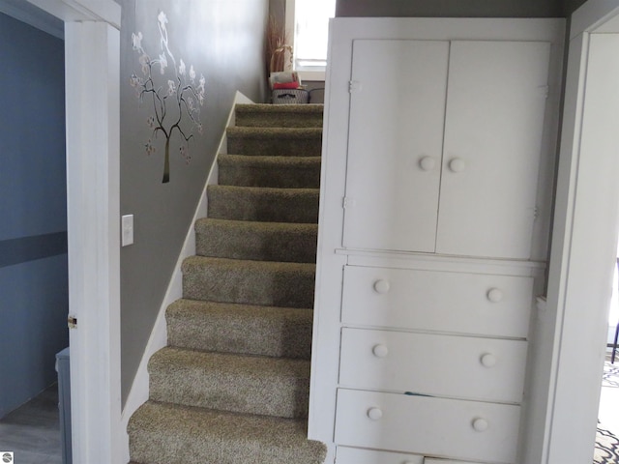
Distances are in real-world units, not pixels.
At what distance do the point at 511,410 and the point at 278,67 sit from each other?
11.7ft

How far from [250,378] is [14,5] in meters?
2.16

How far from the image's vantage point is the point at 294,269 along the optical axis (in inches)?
80.9

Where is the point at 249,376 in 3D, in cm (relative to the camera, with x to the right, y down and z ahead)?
(-26, 63, 172)

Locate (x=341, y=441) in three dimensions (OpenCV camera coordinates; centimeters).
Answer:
(13, 81, 153)

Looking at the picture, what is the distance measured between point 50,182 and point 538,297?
260cm

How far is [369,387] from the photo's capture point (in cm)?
149

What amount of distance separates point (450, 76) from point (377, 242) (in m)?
0.62

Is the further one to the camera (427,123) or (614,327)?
(614,327)

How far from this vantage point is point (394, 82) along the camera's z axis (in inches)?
54.0

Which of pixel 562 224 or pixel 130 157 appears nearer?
pixel 562 224

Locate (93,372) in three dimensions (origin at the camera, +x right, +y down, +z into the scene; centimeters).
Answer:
(-78, 51, 142)

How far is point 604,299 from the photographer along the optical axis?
123 centimetres

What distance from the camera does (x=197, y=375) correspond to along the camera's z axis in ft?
5.72

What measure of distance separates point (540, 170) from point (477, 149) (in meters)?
0.22

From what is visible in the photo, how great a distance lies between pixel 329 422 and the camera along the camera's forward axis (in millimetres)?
1527

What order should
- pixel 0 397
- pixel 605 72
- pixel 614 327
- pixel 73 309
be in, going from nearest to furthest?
pixel 605 72 < pixel 73 309 < pixel 0 397 < pixel 614 327

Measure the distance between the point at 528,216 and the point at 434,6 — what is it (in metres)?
0.80

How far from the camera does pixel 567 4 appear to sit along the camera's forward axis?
1.29m

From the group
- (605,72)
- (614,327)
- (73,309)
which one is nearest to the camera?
(605,72)

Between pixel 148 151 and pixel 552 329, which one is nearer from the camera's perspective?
pixel 552 329

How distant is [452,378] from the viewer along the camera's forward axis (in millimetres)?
1457

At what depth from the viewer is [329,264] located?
1460 millimetres
